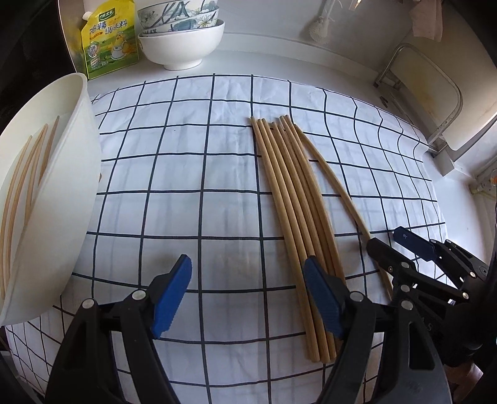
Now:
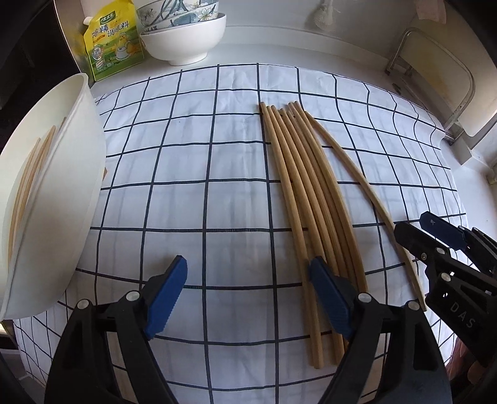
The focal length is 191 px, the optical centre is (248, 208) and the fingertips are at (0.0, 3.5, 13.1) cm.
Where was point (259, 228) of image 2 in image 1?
[250, 236]
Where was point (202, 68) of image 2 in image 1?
[198, 76]
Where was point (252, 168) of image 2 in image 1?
[244, 180]
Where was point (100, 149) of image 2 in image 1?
[97, 154]
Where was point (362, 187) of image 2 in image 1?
[343, 199]
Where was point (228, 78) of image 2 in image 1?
[223, 88]
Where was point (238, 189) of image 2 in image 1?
[231, 200]
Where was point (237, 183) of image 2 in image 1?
[230, 194]
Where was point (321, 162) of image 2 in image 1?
[308, 176]
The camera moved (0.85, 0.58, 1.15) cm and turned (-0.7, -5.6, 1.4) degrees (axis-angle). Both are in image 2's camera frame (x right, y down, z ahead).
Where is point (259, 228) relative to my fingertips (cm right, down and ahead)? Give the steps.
Match in image 1: (250, 236)
Lens distortion: small
Corrected for the turn = (250, 236) rotated by (0.7, 5.6, -1.4) degrees = (269, 233)
Disparity in x = 269 - 259 = 10 px
Pixels from centre = 269 - 248 = 21 px
Depth = (focal length · move right - pixels from centre · move ahead) / disparity = (191 · 0.85 - 21 · 1.15) / 10 = (162.35 - 24.15) / 10 = 138.2 / 10 = 13.8 cm
Right of the camera = (x - centre x) · depth / focal length = (259 - 248) · 13.8 / 191 = 0.8 cm
Down from the camera = (y - centre y) · depth / focal length = (228 - 208) · 13.8 / 191 = 1.4 cm
From the fingertips = (right, down, depth) - fingertips = (0.8, 1.4, 13.8) - (0.0, 3.5, 13.1) = (0.8, -2.1, 0.7) cm
Is that point where the fingertips would close? maybe
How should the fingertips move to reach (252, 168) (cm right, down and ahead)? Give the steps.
Match in image 1: (244, 180)
Lens distortion: small
Corrected for the turn = (244, 180) rotated by (0.7, 5.6, -1.4) degrees = (262, 177)
Disparity in x = 262 - 252 = 10 px
Pixels from centre = 262 - 248 = 14 px
Depth = (focal length · move right - pixels from centre · move ahead) / disparity = (191 · 0.85 - 14 · 1.15) / 10 = (162.35 - 16.1) / 10 = 146.25 / 10 = 14.6 cm
Right of the camera = (x - centre x) · depth / focal length = (252 - 248) · 14.6 / 191 = 0.3 cm
Down from the camera = (y - centre y) · depth / focal length = (168 - 208) · 14.6 / 191 = -3.1 cm
From the fingertips = (right, down, depth) - fingertips = (0.3, -3.1, 14.6) - (0.0, 3.5, 13.1) = (0.3, -6.6, 1.5) cm
Is that point where the fingertips would close? no
